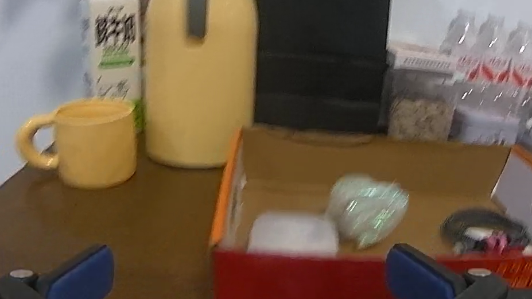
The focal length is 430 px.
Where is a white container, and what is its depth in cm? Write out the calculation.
Position in the image: (292, 235)
Edges: (250, 231), (337, 236)
Size in pixels = √((337 - 250)² + (236 - 231)²) = 87 px
Physical size ≈ 6.4 cm
Distance from the camera = focal length · physical size / size in pixels = 430 · 6.4 / 87 = 31.6 cm
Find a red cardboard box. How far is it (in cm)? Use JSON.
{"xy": [311, 281], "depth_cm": 23.7}
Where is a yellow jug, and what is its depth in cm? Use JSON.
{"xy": [199, 46], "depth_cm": 46.4}
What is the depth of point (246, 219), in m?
0.41
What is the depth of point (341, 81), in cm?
60.9
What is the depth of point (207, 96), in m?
0.49
